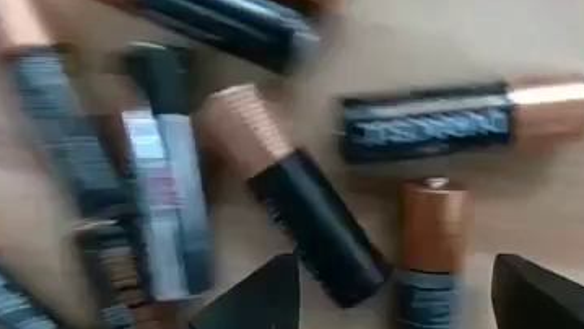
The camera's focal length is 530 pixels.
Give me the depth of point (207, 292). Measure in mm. About 116 mm
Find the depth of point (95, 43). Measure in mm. About 112 mm
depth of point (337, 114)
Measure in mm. About 105 mm
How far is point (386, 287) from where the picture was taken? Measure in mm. About 111 mm
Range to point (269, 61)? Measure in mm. About 102 mm
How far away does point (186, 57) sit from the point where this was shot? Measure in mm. About 108 mm
